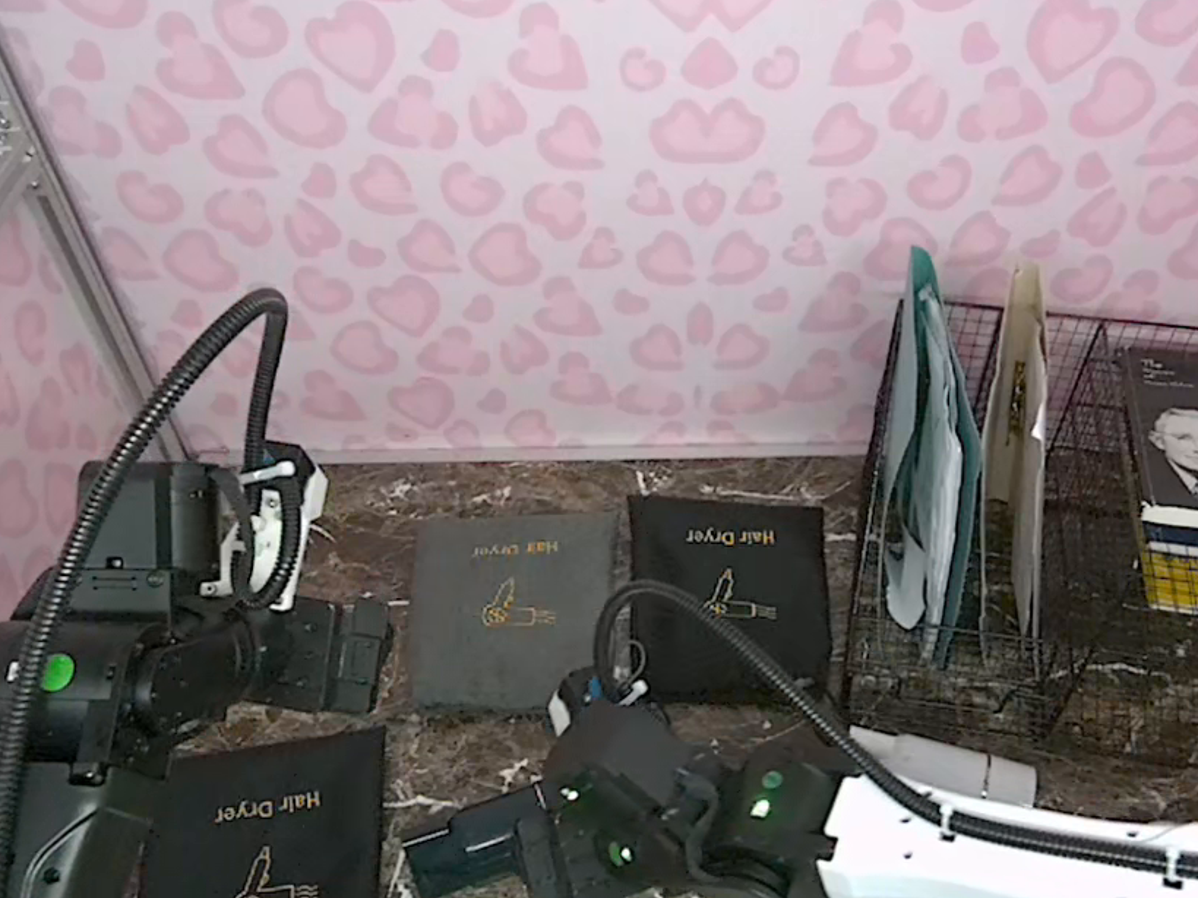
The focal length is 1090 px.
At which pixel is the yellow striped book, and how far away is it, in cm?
(1178, 562), 99.0 cm
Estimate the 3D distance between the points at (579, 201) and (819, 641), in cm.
48.0
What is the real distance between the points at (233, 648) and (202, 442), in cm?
79.8
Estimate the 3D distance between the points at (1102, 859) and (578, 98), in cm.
76.7
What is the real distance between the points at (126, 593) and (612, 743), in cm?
25.6
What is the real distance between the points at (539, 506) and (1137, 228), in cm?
66.3
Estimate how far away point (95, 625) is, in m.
0.49
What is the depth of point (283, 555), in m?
0.57
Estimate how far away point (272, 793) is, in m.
0.96
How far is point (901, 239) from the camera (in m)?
1.08
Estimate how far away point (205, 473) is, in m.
0.53
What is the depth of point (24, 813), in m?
0.42
